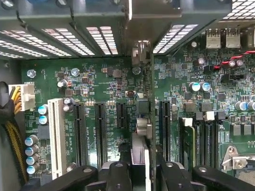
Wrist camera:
the green motherboard at (98, 82) distance from lens:
0.179 m
range point (203, 2) to the green motherboard at (98, 82):
0.125 m
depth reading for point (92, 3):
0.070 m
range point (160, 16) to point (217, 35):
0.112 m
